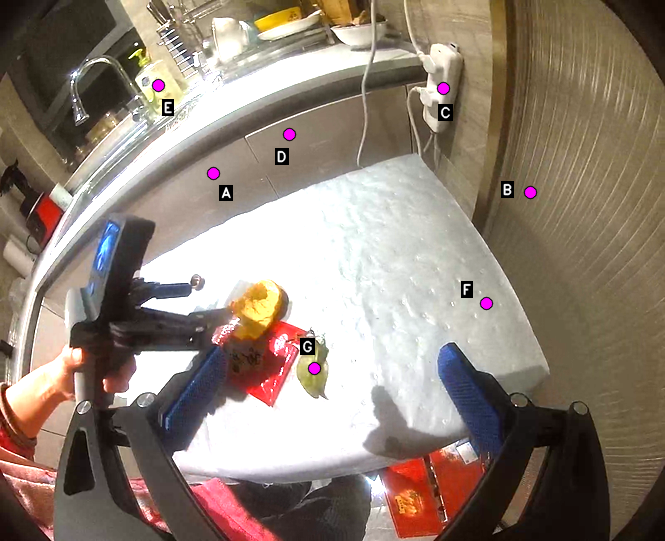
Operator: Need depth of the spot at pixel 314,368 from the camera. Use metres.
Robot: 0.250 metres
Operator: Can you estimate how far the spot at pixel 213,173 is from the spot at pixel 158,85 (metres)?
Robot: 0.570 metres
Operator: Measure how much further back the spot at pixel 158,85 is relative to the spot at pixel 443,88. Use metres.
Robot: 0.242 metres
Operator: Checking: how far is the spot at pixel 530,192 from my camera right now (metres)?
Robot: 0.205 metres
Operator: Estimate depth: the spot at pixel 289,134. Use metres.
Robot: 0.394 metres
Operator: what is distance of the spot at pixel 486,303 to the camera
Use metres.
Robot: 0.242 metres
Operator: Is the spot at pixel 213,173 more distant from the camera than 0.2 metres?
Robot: yes
